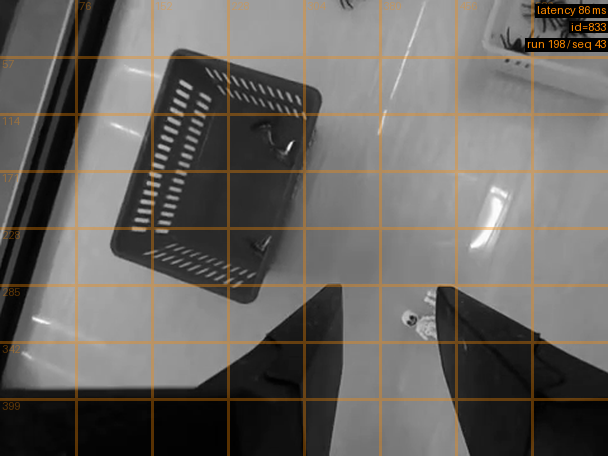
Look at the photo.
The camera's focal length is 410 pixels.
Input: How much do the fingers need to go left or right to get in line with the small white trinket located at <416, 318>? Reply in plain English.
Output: 3.7 cm to the right to line up with the small white trinket located at <416, 318>.
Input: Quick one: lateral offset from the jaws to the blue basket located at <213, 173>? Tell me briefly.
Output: 12.6 cm to the left.
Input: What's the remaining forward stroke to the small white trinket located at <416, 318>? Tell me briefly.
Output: About 17.6 cm, forward only.
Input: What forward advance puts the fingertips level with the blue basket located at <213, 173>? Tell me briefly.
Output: 23.4 cm in the pointing direction.
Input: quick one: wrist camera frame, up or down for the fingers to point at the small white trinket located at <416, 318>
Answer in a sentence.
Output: Shift down.
